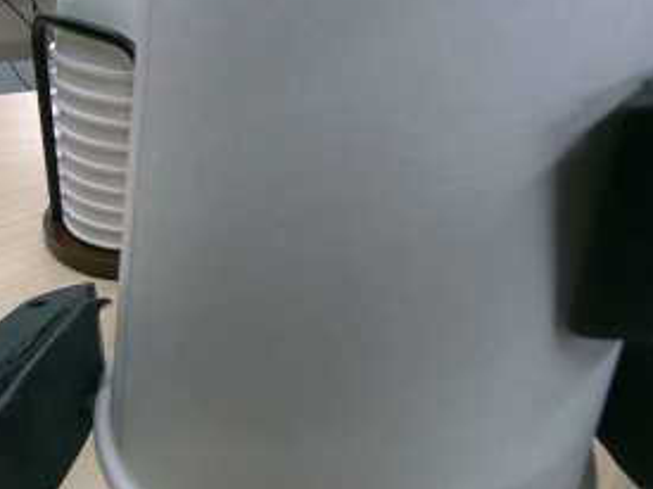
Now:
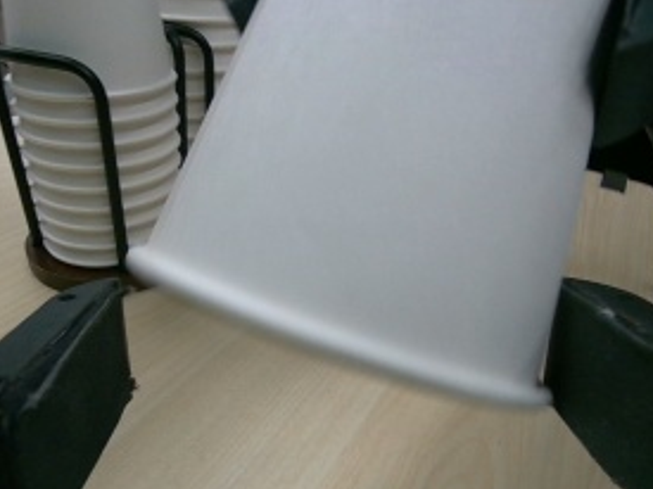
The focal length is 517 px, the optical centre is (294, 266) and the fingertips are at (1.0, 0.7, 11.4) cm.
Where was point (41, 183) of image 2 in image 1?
[69, 157]
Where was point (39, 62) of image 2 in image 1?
[85, 33]
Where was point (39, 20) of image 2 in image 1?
out of view
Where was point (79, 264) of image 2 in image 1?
[94, 244]
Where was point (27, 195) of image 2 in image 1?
[53, 167]
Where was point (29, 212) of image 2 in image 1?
[53, 184]
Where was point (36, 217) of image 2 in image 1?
[59, 190]
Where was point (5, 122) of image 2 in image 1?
[43, 90]
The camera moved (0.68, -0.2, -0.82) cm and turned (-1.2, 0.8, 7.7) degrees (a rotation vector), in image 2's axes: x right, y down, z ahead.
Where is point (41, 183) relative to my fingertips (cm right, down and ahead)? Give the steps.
Match in image 1: (69, 157)
Lens distortion: small
With the camera's turn undone = (69, 157) rotated by (1.2, -0.8, -7.7) degrees = (46, 177)
Disparity in y = 177 - 183 = -6 px, too small to triangulate
Depth ~ 27.1 cm
Right of the camera = (x - centre x) * depth / focal length = (41 - 294) * 27.1 / 517 = -13.3 cm
Down from the camera = (y - centre y) * depth / focal length = (183 - 266) * 27.1 / 517 = -4.4 cm
Offset = (right, down, depth) - fingertips = (-13.3, -4.4, 27.1) - (1.0, 0.7, 11.4) = (-14.3, -5.1, 15.7) cm
Between the fingers? no
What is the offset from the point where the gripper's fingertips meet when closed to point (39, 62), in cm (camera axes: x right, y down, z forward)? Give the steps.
Match in image 1: (85, 33)
Lens distortion: small
With the camera's turn undone = (85, 33) rotated by (1.2, -0.8, -7.7) degrees = (44, 50)
Disparity in y = 50 - 62 = -12 px
Pixels from centre = 50 - 266 = -216 px
Depth = (focal length * move down - pixels from centre * move ahead) / disparity = (517 * (-0.2) - (-216) * (-0.82)) / (-12) = (-103.4 - 177.12) / (-12) = -280.52 / (-12) = 23.4 cm
Right of the camera = (x - centre x) * depth / focal length = (39 - 294) * 23.4 / 517 = -11.5 cm
Down from the camera = (y - centre y) * depth / focal length = (62 - 266) * 23.4 / 517 = -9.2 cm
Offset = (right, down, depth) - fingertips = (-11.5, -9.2, 23.4) - (1.0, 0.7, 11.4) = (-12.5, -9.9, 12.0) cm
Between the fingers? no
